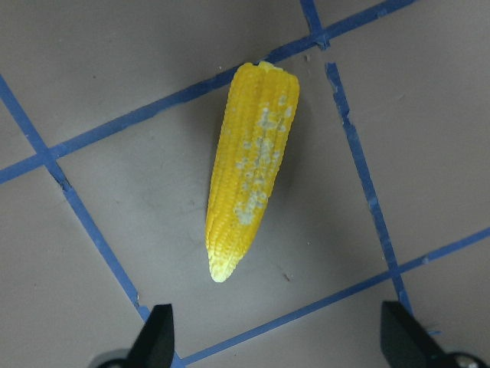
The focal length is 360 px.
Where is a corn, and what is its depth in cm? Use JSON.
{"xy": [249, 176], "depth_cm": 26.1}
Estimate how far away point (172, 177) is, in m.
0.303
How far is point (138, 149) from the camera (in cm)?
29.1
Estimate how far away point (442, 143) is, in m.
0.321
